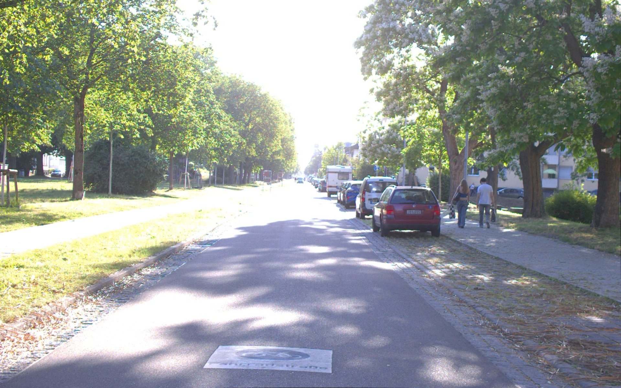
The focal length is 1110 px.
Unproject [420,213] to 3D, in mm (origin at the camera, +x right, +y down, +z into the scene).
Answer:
(3165, 665, 31285)

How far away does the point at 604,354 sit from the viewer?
34.0ft

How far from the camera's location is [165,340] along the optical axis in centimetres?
1012

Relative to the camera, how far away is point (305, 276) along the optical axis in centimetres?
1764

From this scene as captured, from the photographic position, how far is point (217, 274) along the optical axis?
697 inches

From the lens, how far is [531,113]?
35136 millimetres

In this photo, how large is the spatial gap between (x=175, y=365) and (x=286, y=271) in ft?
32.1

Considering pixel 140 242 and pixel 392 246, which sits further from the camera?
pixel 392 246

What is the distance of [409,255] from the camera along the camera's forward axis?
25.1 meters

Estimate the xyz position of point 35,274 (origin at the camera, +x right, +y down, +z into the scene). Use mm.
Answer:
(-3695, 1128, 15014)

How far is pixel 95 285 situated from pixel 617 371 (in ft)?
23.7

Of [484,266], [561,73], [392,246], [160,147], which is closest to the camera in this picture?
[484,266]

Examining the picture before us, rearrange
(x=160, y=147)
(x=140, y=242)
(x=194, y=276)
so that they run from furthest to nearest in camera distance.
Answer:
(x=160, y=147) > (x=140, y=242) > (x=194, y=276)

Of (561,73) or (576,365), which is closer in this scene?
(576,365)

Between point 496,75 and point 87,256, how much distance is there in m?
23.8

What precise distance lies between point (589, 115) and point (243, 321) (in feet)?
61.2

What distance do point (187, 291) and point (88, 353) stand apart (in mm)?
5331

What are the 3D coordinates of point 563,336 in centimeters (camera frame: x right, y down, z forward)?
(269, 153, 1169)

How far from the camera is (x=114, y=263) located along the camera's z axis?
59.1ft

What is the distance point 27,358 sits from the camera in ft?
29.4

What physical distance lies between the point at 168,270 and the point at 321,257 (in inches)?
192

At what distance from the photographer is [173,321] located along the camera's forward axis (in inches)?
455

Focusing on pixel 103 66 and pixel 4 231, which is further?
pixel 103 66
